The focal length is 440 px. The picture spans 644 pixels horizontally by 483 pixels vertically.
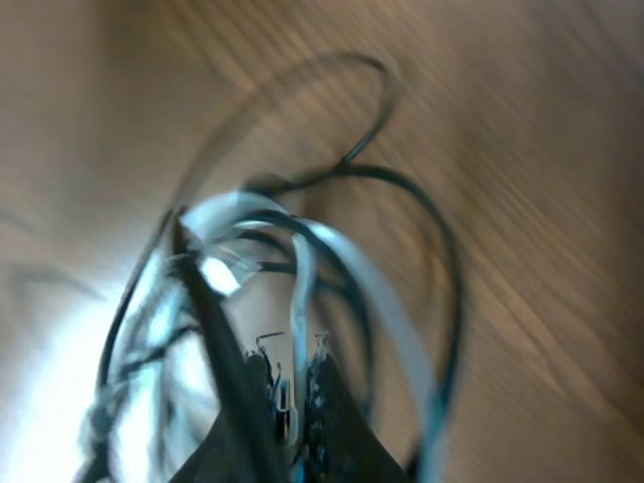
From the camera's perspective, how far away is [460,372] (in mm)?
348

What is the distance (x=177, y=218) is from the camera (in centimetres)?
32.7

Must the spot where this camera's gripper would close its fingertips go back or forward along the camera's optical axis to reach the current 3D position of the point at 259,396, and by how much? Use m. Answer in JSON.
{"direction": "back", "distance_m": 0.019}

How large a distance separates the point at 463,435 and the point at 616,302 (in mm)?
156

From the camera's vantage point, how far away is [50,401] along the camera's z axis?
32.7cm

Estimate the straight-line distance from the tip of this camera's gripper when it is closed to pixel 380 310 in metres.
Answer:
0.253

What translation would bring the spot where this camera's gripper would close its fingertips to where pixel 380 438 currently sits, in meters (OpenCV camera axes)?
(0.054, 0.120, 0.252)

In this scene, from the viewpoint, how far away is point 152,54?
320mm

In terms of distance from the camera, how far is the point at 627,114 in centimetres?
34.7

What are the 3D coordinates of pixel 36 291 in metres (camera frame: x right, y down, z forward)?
(-0.224, 0.040, 0.322)

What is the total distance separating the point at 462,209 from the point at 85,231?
0.955ft

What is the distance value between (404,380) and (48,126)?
33.9 centimetres

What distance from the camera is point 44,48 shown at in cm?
31.4

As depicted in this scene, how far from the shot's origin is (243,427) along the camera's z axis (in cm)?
6.5

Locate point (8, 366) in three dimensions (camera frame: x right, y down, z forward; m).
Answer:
(-0.250, 0.100, 0.323)

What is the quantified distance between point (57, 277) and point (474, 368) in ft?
1.094

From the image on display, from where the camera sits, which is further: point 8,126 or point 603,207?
point 603,207

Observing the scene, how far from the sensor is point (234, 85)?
1.068 ft

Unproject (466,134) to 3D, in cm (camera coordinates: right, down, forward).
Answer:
(10.8, -8.1, 34.0)

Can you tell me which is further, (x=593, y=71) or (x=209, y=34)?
(x=593, y=71)

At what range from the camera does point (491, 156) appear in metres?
0.342

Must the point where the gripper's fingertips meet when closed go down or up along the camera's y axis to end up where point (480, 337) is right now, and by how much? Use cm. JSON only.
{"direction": "down", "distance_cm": 4.0}

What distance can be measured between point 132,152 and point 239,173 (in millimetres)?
85

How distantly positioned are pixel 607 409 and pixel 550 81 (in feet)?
0.845

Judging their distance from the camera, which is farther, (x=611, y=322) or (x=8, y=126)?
(x=611, y=322)
